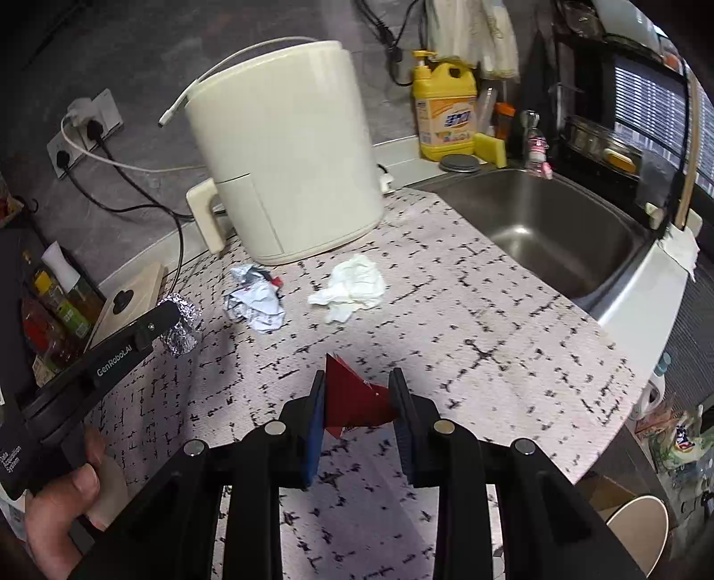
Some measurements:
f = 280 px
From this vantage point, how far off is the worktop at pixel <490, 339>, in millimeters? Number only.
219
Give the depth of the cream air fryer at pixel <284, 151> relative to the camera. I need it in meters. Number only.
0.237
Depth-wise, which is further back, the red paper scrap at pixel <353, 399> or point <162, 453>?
point <162, 453>
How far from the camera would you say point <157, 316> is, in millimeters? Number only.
152
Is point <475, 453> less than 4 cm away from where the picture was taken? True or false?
False.
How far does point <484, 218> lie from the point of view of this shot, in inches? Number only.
19.6
